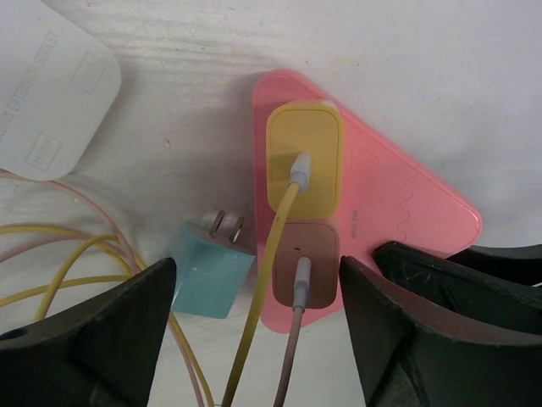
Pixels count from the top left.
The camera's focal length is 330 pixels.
Q1. Please determine whether the spot at pixel (17, 320) is closer to the camera than the spot at pixel (320, 281).
A1. nope

Q2. How far does the camera sit from the spot at pixel (10, 140)? Use a full sentence.
A2. In this image, the depth of the spot at pixel (10, 140) is roughly 129 mm.

Q3. what is distance of the spot at pixel (63, 225) to the camera
Use a full sentence.
A3. The spot at pixel (63, 225) appears at a camera distance of 161 mm.

